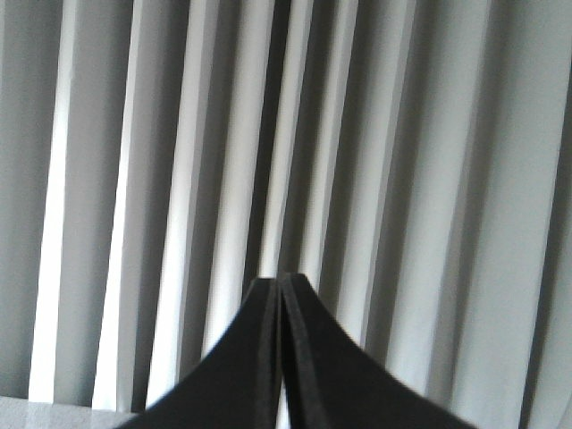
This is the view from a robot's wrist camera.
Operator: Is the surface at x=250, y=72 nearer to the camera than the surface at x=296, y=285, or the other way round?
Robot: surface at x=296, y=285
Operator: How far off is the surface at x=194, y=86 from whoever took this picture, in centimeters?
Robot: 74
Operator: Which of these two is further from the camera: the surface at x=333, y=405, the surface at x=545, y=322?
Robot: surface at x=545, y=322
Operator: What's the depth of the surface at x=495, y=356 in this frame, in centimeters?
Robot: 80
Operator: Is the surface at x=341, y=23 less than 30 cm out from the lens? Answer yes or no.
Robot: no
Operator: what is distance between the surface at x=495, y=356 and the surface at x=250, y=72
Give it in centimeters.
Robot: 67
